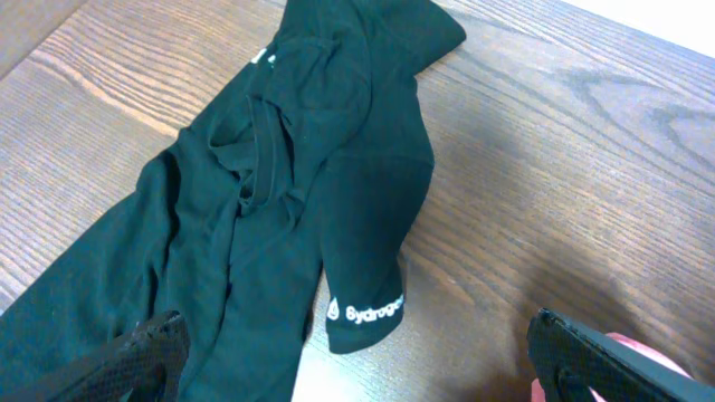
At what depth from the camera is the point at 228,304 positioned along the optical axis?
0.941 feet

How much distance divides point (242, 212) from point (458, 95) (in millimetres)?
235

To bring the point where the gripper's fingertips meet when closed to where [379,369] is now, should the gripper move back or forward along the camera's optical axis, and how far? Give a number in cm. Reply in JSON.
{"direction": "forward", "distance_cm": 18.4}

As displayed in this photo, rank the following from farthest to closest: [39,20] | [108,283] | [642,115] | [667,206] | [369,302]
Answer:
[39,20] > [642,115] > [667,206] > [108,283] > [369,302]

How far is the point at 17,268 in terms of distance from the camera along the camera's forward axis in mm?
309

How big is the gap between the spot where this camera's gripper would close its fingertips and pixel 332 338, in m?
0.19

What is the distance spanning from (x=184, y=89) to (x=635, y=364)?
0.40 metres

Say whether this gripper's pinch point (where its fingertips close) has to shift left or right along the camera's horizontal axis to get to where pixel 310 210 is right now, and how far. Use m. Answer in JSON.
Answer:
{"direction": "left", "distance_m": 0.041}

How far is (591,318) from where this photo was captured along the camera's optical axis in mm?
290

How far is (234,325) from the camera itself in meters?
0.28

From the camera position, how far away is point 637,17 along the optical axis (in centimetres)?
38.3

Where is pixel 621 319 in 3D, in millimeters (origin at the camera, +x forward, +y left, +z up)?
(289, -210, -96)

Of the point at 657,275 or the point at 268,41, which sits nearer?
the point at 657,275

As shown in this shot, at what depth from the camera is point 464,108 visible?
356 mm

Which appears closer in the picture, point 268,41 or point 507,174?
point 507,174

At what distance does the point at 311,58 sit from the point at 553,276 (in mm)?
296

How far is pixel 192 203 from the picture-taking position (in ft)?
1.04

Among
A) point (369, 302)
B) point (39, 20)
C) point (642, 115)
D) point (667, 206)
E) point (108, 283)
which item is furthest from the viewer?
point (39, 20)

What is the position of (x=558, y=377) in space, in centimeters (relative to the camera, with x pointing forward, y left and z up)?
(8.3, -4.6, -4.1)

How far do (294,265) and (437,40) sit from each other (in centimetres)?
26.6

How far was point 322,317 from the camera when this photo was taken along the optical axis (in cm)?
29.1

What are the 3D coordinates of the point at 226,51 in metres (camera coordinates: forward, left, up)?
(0.383, 0.143, 0.159)

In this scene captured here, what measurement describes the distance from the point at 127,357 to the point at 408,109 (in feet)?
1.03

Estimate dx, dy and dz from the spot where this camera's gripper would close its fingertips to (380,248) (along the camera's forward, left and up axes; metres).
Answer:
(0.189, -0.016, -0.003)

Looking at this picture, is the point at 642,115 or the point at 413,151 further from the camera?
the point at 642,115

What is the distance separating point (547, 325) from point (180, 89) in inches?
15.30

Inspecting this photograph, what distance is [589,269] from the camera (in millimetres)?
303
